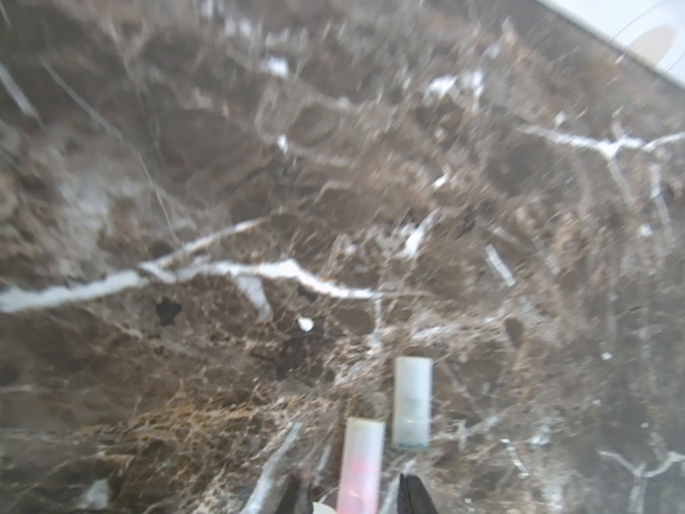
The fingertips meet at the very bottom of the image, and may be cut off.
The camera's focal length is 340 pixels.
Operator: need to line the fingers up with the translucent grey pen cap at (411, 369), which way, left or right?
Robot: right
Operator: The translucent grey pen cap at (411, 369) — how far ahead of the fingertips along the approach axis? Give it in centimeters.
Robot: 5.7
